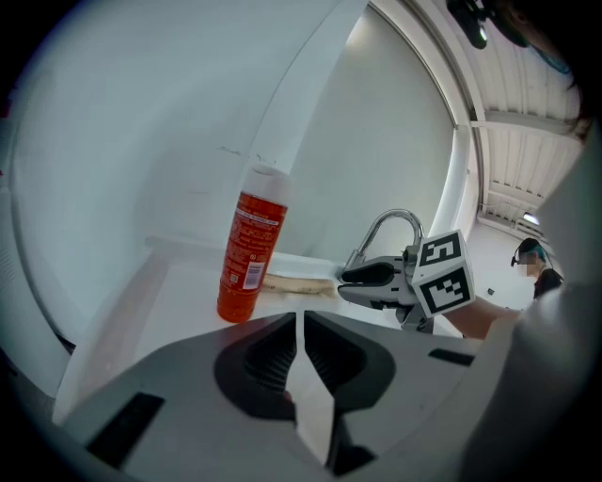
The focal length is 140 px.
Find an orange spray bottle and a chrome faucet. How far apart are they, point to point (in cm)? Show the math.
Orange spray bottle: pixel (251, 249), depth ≈ 15.4 cm
Chrome faucet: pixel (370, 232), depth ≈ 38.2 cm
Offset across the image ≈ 25.7 cm
Depth offset = 38.2 - 15.4 = 22.8 cm
Straight-line distance = sqrt(offset across the image^2 + depth offset^2) = sqrt(25.7^2 + 22.8^2) = 34.4 cm
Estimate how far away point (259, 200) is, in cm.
13.8
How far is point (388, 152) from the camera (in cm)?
57.1
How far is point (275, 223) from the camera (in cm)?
15.4
